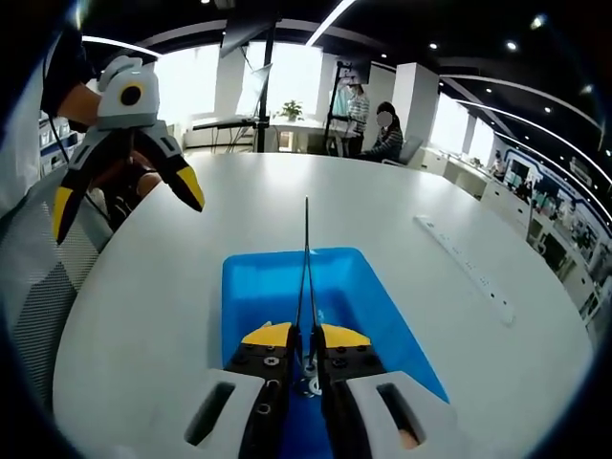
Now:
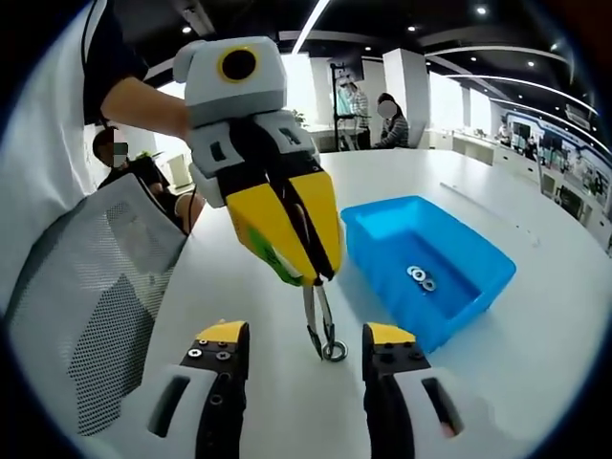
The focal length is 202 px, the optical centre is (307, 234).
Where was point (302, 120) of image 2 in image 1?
[298, 112]
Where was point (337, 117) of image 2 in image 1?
[331, 116]
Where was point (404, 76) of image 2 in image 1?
[414, 90]
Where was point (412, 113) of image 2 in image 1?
[412, 128]
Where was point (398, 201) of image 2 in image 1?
[321, 253]
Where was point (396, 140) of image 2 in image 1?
[388, 151]
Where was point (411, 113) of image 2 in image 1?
[411, 128]
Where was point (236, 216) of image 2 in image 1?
moved
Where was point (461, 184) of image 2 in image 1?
[439, 221]
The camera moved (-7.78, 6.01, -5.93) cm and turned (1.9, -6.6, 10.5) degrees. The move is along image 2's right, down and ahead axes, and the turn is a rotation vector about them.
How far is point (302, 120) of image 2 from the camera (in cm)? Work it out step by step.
Same point in image 1: (298, 112)
Lens distortion: too large to triangulate
Depth by eye ≈ 282.3 cm
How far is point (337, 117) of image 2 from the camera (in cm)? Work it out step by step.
Same point in image 1: (331, 116)
Lens distortion: too large to triangulate
Depth by eye ≈ 166.7 cm
